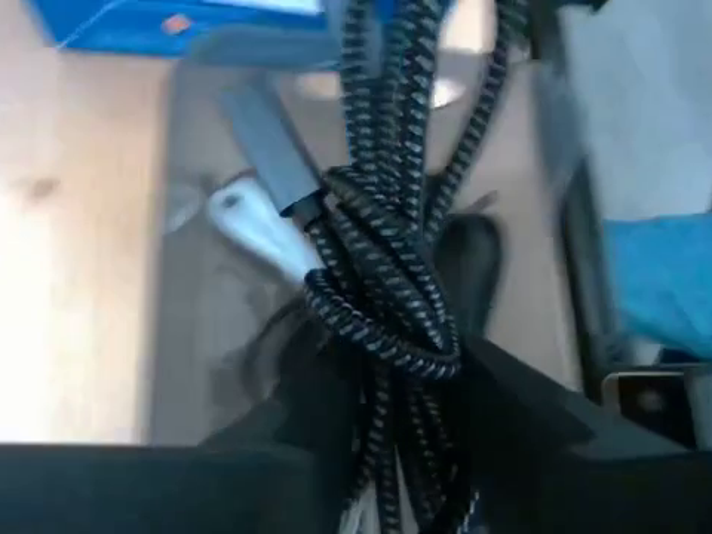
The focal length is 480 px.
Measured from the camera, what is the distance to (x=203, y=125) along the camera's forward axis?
0.22 m

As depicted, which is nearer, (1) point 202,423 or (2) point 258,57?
(1) point 202,423

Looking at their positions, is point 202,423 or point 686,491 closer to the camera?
point 686,491

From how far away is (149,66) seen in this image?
221 millimetres

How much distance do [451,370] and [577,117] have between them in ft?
0.76

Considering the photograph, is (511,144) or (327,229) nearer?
(327,229)

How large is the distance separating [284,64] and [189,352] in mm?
139

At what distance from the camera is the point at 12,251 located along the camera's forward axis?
190mm

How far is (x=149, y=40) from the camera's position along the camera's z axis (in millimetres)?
209

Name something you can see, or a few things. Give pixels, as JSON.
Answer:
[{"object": "coil", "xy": [381, 321]}, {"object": "silver-grey plug", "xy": [272, 149]}]

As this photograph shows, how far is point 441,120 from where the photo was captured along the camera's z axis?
0.787 ft

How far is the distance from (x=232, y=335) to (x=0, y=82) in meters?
0.15

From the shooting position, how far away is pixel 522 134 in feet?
0.84

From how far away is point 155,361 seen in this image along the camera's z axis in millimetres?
194

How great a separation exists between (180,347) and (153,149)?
89mm

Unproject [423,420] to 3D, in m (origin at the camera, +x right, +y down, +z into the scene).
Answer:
(0.013, 0.031, 0.095)

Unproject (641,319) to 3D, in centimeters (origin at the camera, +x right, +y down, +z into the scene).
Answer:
(29.0, 5.4, 48.4)

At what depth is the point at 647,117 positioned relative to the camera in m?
1.05
